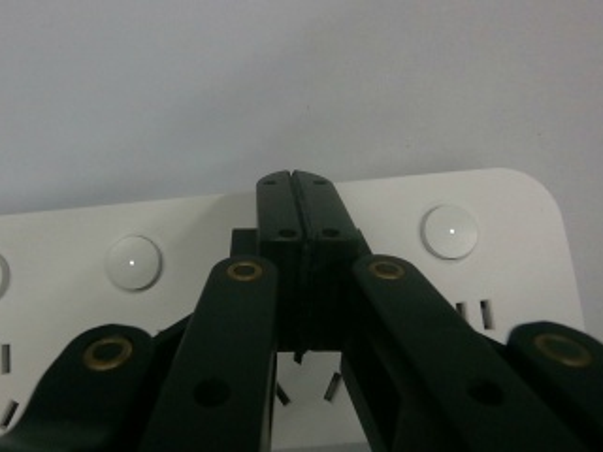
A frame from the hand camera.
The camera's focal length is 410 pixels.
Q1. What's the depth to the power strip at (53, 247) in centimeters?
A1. About 10.6 centimeters.

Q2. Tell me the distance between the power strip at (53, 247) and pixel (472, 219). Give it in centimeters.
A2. About 11.4 centimeters.

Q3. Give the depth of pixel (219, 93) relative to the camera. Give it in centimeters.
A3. About 14.9 centimeters.

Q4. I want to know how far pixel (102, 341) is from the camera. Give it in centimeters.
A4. About 6.0 centimeters.

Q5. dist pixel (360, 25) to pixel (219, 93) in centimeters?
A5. About 5.9 centimeters.

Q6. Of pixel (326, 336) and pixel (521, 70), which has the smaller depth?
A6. Pixel (326, 336).

